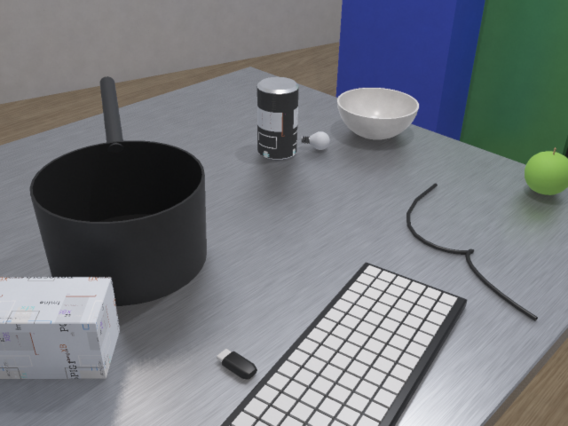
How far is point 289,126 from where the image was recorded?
100.1cm

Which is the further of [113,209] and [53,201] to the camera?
[113,209]

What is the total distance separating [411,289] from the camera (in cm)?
72.5

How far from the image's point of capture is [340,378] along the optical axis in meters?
0.61

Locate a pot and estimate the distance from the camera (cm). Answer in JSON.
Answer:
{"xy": [122, 194], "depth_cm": 85.8}

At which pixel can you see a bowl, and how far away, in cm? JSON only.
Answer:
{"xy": [377, 108], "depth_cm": 116.4}

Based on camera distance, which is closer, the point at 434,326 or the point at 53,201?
the point at 434,326

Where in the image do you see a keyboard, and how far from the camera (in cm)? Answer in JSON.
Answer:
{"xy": [356, 356], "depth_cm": 63.8}

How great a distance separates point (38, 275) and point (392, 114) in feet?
2.24

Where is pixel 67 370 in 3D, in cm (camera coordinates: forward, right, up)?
(61.7, -21.4, -15.5)

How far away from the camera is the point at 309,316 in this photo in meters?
0.71

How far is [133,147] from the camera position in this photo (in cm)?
82.5

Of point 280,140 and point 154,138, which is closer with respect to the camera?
point 280,140

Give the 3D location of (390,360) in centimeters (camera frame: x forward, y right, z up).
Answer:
(63.3, 10.8, -14.9)

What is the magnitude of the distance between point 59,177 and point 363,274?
39.6 cm

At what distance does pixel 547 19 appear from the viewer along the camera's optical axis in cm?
223.8

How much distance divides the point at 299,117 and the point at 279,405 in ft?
2.30

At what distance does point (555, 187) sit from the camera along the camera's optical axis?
3.012ft

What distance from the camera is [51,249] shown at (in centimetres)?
70.7

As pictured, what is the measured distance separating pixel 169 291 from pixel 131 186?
0.19m
